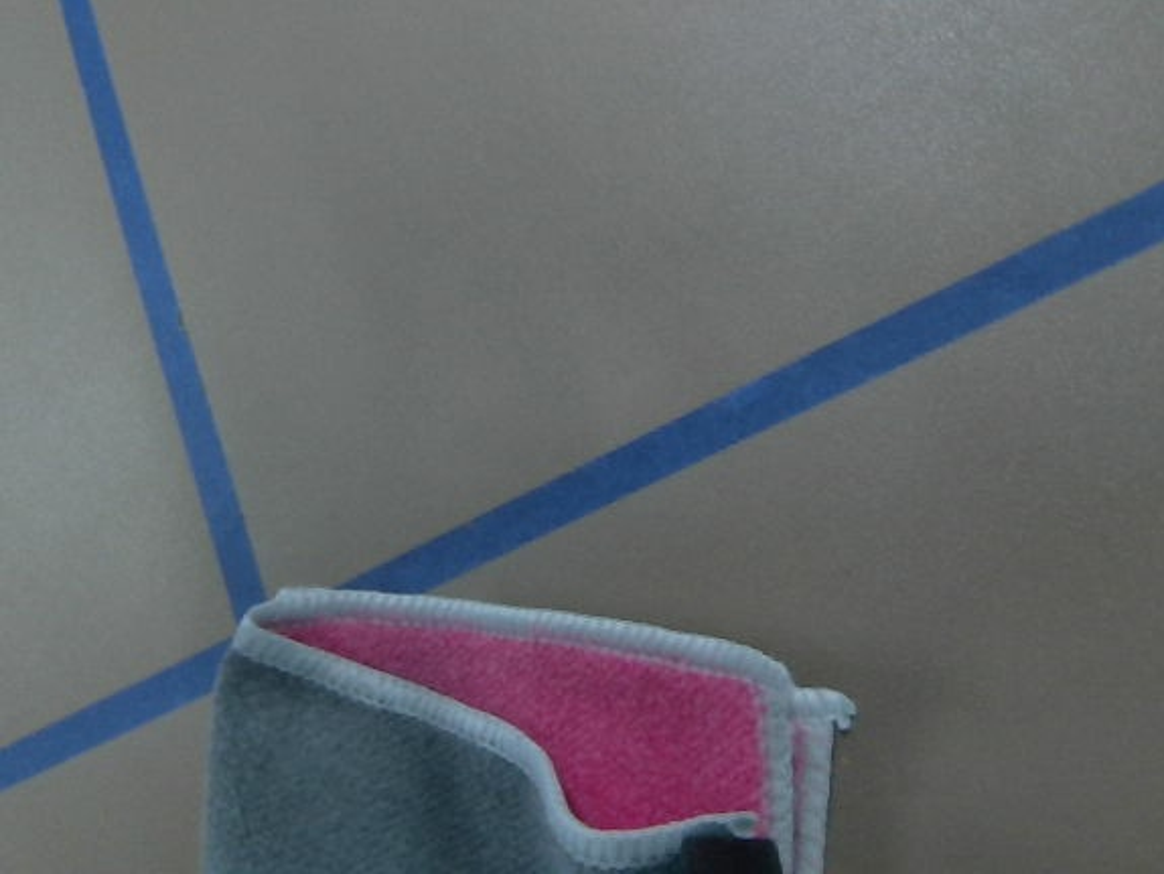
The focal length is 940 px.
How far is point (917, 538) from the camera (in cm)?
17.6
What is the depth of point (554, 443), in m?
0.203
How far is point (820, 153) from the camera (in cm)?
19.3
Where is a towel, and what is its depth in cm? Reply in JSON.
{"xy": [368, 775], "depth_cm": 18.6}
